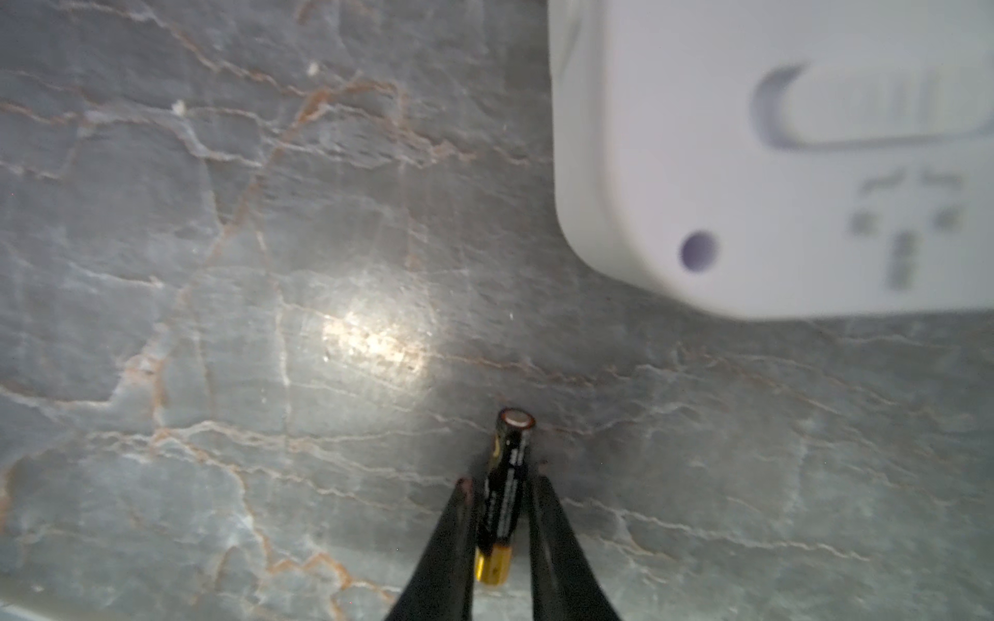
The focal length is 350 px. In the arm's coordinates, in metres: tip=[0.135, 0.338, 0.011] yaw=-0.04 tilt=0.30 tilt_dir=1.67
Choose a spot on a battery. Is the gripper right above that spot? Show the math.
Battery: pixel (505, 497)
Where the gripper would land: (501, 500)
Gap right in the picture ≈ 0.001 m
Gap up in the picture ≈ 0.005 m
Picture right, in the arm's axes = (cos(yaw), sin(yaw)) = (cos(-0.04), sin(-0.04)) = (0.999, -0.040)
Picture up, in the arm's axes = (-sin(yaw), cos(yaw)) = (0.040, 0.999)
Move = gap right × picture right + gap up × picture up = 0.001 × (0.999, -0.040) + 0.005 × (0.040, 0.999) = (0.001, 0.005) m
Goal = tip + move = (0.135, 0.338) + (0.001, 0.005) = (0.136, 0.343) m
Length of the move = √(0.001² + 0.005²) = 0.005 m
Lined up (within 0.02 m)? 0.005 < 0.02, so yes
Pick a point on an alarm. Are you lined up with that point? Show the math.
Alarm: pixel (779, 177)
Where the gripper would land: (501, 500)
Gap right in the picture ≈ 0.030 m
Gap up in the picture ≈ 0.072 m
Picture right, in the arm's axes = (cos(yaw), sin(yaw)) = (cos(-0.04), sin(-0.04)) = (0.999, -0.040)
Picture up, in the arm's axes = (-sin(yaw), cos(yaw)) = (0.040, 0.999)
Move = gap right × picture right + gap up × picture up = 0.030 × (0.999, -0.040) + 0.072 × (0.040, 0.999) = (0.033, 0.071) m
Goal = tip + move = (0.135, 0.338) + (0.033, 0.071) = (0.168, 0.409) m
Length of the move = √(0.033² + 0.071²) = 0.078 m
Lined up (within 0.02 m)? 0.078 ≥ 0.02, so no
